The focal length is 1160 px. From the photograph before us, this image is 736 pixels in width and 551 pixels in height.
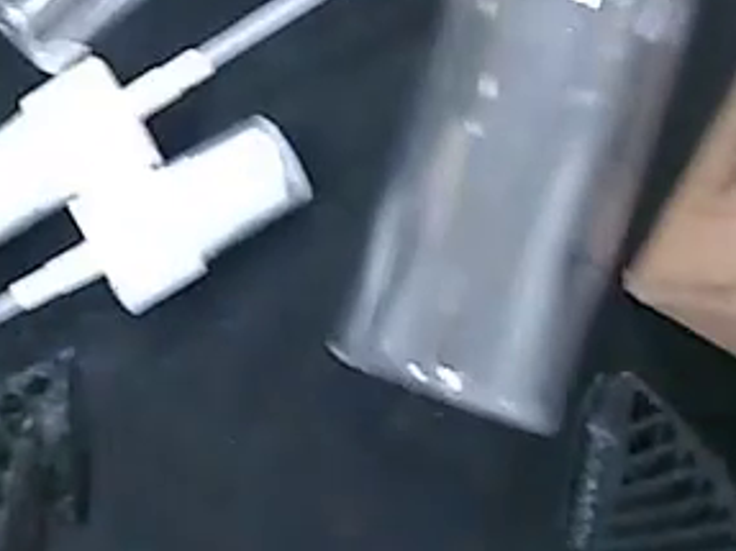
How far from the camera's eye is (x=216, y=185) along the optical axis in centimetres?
22.3

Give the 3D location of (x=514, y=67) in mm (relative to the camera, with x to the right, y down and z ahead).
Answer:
(27, -38, 220)

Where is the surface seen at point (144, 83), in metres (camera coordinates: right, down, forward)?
(-0.043, -0.037, 0.219)

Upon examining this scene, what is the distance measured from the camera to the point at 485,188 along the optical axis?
0.722ft

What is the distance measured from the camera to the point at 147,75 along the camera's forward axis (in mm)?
222

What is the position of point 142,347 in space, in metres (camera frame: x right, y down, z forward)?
(-0.045, 0.014, 0.228)

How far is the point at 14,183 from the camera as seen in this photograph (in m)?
0.210

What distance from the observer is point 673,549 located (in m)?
0.106

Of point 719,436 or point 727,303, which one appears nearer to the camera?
point 727,303

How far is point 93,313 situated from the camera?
0.227 metres

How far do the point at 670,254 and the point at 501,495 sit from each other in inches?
2.26

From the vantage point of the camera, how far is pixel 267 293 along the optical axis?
0.231 metres

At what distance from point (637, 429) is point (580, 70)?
0.112 metres

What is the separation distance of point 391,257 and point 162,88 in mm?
54

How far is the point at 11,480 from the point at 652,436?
6.2 centimetres

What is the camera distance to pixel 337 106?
23.2 centimetres

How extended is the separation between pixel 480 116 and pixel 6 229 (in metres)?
0.093

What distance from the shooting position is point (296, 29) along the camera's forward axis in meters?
0.231
